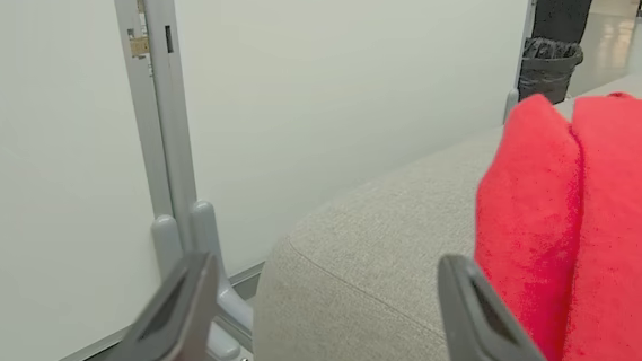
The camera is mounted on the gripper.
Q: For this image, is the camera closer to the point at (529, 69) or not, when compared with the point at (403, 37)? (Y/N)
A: N
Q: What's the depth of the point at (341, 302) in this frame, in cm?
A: 49.4 centimetres, roughly.
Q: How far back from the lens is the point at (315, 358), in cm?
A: Around 51.0 centimetres.
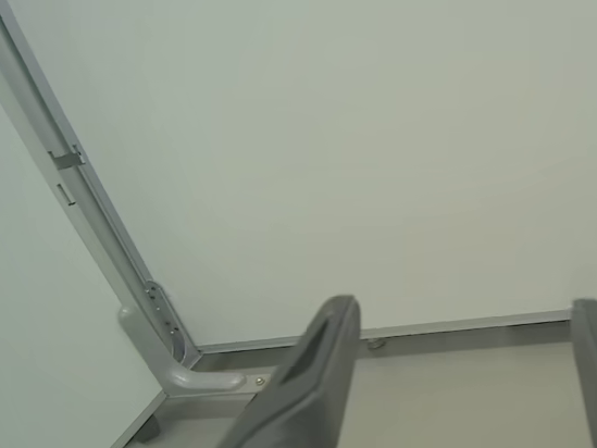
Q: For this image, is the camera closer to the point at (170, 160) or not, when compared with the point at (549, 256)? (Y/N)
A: N
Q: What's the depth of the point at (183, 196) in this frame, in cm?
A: 98.8 centimetres, roughly.
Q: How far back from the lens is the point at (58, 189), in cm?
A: Around 92.6 centimetres.
